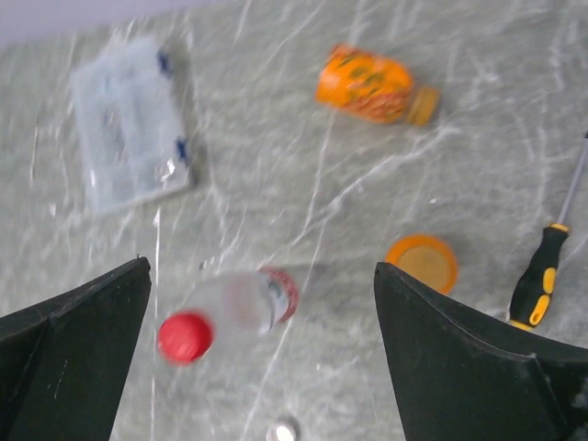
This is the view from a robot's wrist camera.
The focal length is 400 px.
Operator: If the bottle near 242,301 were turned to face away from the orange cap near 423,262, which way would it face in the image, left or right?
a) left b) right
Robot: a) left
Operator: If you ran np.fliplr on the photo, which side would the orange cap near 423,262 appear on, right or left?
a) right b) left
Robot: b) left
